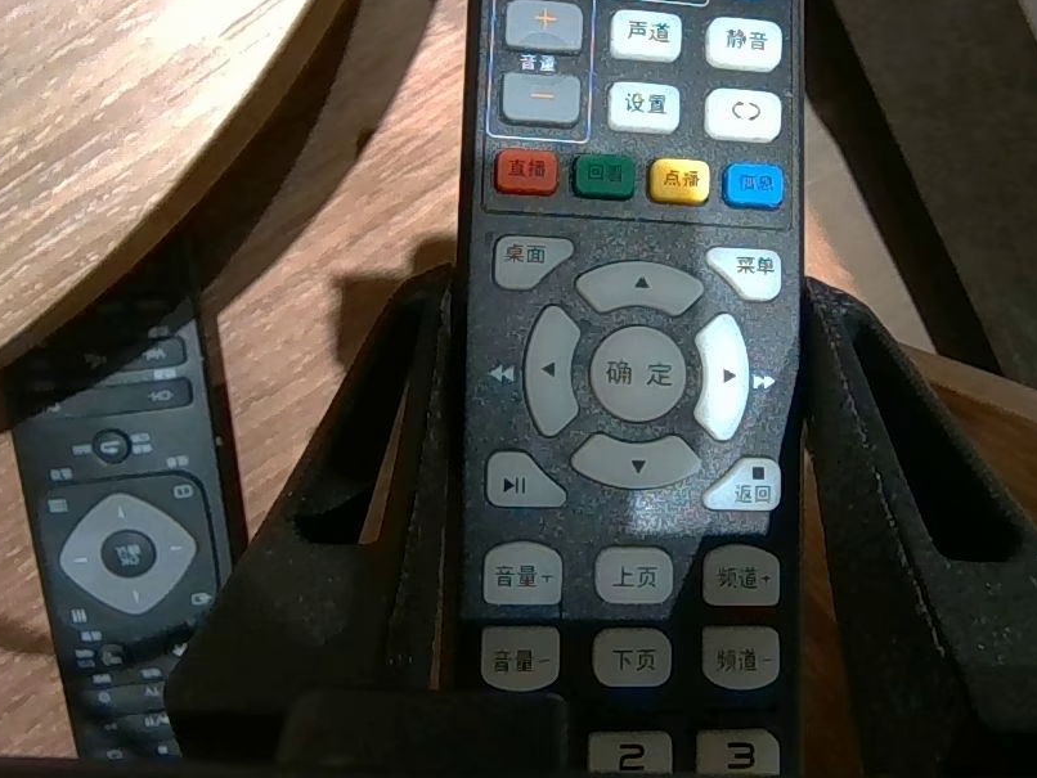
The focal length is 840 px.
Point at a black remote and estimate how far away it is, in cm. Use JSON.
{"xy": [637, 111], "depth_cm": 9.1}
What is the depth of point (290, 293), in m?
0.226
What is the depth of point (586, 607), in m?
0.086
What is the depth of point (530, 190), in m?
0.089
